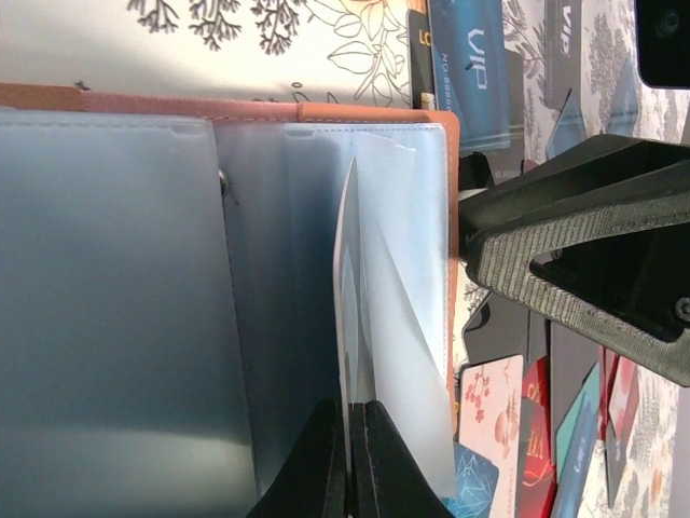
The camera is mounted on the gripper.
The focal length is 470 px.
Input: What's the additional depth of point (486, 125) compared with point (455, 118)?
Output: 0.023 m
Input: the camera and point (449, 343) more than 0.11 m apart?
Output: yes
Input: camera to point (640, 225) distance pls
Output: 0.125 m
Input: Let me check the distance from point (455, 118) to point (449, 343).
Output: 0.071 m
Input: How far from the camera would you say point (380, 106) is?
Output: 0.127 m
